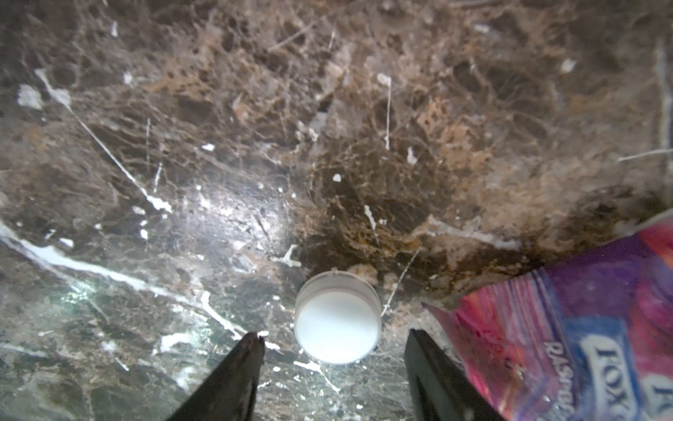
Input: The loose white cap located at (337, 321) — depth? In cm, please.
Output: 10.4
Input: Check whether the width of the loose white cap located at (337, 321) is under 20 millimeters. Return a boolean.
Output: false
